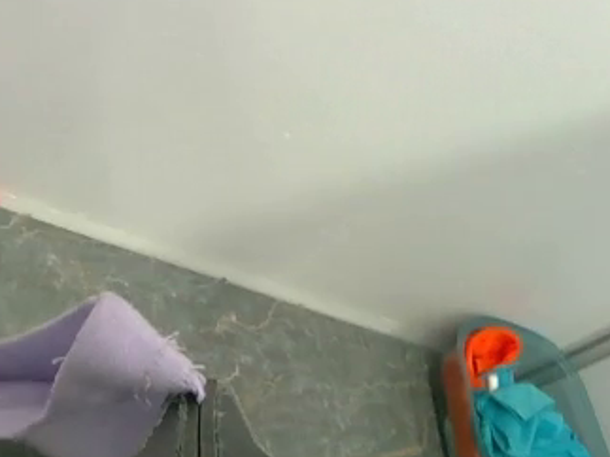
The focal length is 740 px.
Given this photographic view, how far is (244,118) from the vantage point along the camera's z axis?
2.112 ft

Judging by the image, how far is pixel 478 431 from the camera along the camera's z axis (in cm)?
83.4

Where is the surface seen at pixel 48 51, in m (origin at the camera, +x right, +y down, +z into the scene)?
(-0.196, -0.135, 0.560)

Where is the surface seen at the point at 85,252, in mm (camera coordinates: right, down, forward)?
(-212, 22, 699)

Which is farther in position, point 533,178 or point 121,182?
point 533,178

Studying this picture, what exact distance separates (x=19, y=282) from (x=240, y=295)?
0.25 m

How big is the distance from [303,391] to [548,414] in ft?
0.99

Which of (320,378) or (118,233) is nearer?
(118,233)

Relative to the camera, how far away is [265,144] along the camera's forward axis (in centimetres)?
67.2

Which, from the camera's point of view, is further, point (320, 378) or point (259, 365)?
point (320, 378)

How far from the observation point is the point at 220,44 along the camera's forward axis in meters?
0.58

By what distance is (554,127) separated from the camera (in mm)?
702

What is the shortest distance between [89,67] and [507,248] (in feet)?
1.62

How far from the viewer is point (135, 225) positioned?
73.3cm

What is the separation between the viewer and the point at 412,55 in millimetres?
616

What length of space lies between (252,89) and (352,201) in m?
0.18

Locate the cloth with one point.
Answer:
(57, 389)

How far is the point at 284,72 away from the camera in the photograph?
0.61 m
